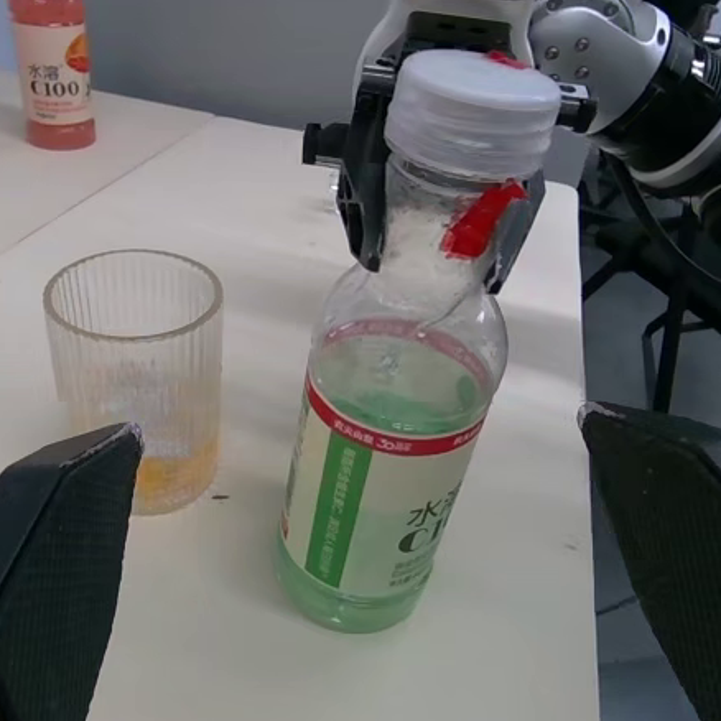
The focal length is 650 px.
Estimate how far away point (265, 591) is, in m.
0.256
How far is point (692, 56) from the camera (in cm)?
26.8
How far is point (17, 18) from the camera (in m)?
0.542
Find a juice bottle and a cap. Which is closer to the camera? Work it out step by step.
Juice bottle: pixel (60, 111), depth ≈ 57.6 cm
Cap: pixel (469, 112), depth ≈ 14.0 cm
Depths: 14.0 < 57.6
Answer: cap
